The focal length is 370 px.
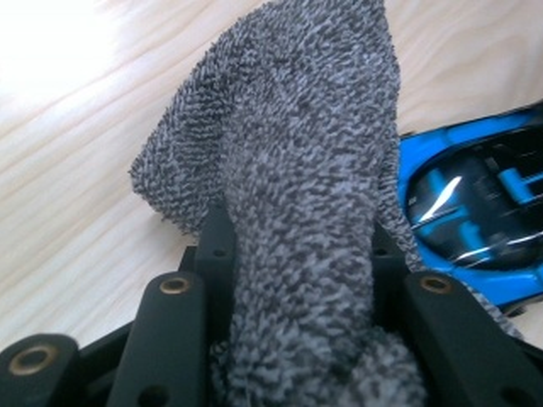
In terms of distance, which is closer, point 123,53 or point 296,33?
point 296,33

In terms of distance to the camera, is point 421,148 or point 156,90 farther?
point 156,90

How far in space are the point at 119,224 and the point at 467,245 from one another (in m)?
0.115

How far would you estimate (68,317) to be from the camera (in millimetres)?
113

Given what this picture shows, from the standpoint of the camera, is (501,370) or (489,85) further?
(489,85)

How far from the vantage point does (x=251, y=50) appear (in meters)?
0.088

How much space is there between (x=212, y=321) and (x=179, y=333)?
16 mm

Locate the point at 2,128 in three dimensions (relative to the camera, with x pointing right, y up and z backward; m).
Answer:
(-0.107, 0.030, -0.139)

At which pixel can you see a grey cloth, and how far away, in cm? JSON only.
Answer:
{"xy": [297, 170], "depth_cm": 7.0}

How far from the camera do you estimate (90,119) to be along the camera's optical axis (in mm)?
146

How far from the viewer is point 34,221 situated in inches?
4.91

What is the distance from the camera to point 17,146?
136 mm

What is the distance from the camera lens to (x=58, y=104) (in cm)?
14.7

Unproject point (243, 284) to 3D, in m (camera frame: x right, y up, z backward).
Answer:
(-0.005, -0.015, -0.069)

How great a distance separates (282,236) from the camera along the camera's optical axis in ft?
0.218

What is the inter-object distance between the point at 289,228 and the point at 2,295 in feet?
0.342

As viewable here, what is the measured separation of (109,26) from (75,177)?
8.3 centimetres

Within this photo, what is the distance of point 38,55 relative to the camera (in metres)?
0.157
